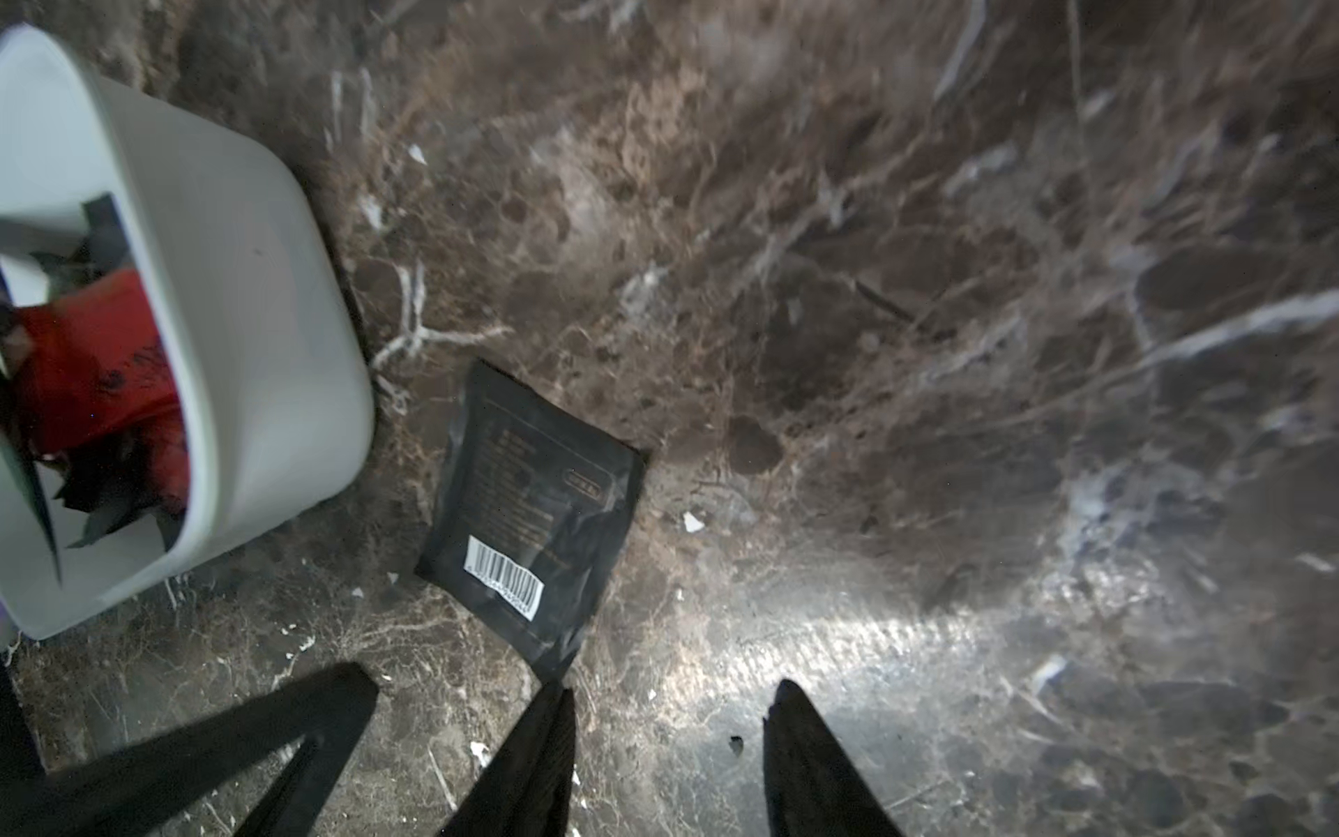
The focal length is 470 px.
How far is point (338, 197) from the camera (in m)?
0.189
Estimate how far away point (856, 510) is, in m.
0.127
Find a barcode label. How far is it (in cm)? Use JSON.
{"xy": [490, 565], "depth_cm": 18.0}
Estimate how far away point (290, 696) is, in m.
0.126
